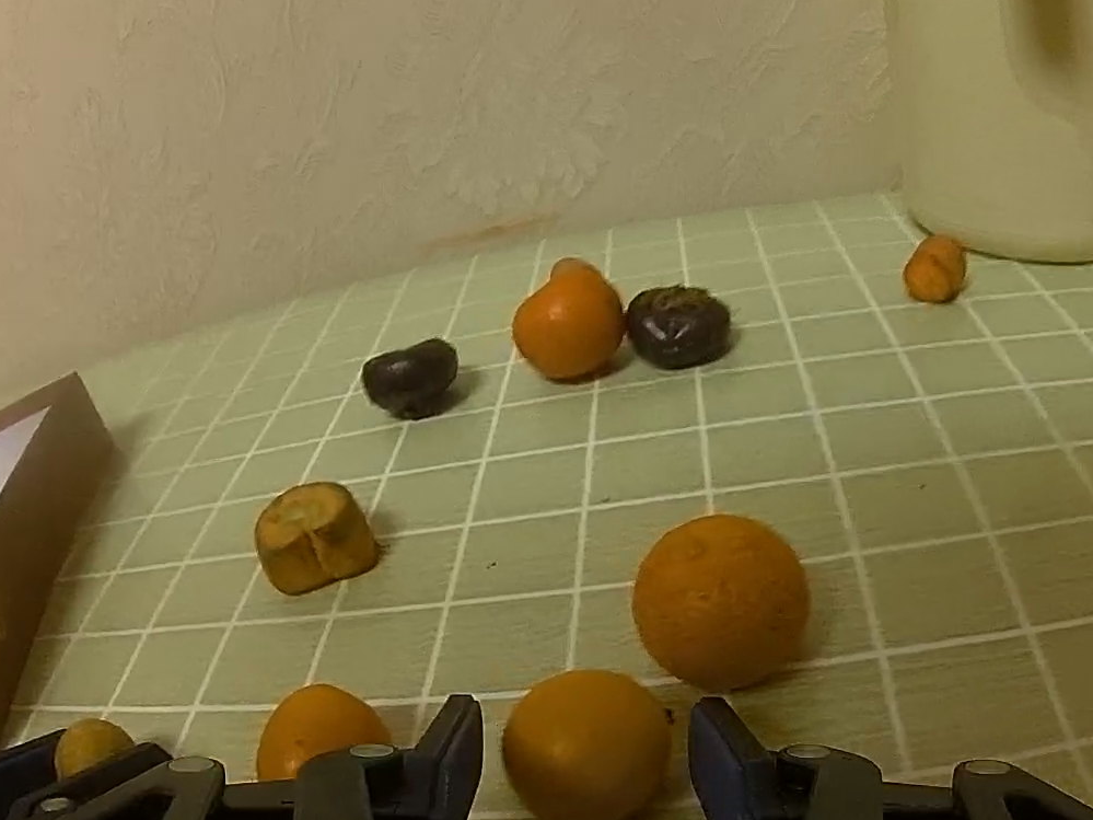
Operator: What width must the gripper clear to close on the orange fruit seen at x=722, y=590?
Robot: Approximately 3.8 cm.
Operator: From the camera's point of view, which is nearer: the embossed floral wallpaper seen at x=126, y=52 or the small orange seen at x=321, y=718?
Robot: The small orange.
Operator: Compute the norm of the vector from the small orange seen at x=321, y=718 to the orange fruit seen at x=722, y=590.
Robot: Approximately 8.9 cm.
